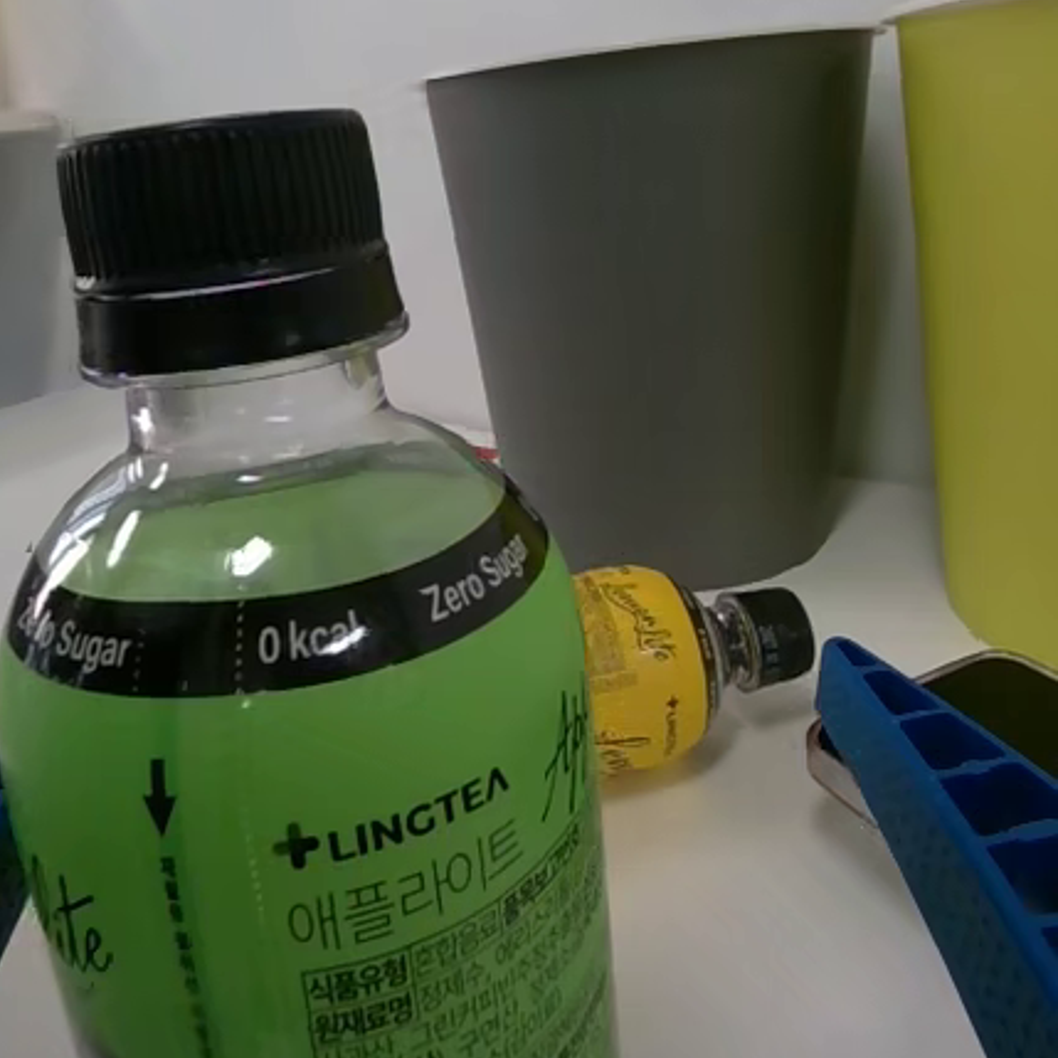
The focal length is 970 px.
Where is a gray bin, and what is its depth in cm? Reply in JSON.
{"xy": [662, 284], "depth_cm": 38.1}
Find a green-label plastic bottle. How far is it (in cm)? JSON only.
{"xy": [319, 763], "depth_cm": 9.7}
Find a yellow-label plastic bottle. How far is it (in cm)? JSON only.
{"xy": [642, 686], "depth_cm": 28.9}
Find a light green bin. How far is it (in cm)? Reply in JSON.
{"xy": [1000, 294], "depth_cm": 31.3}
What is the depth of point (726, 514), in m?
0.42
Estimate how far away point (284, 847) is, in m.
0.10
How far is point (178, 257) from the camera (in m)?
0.10
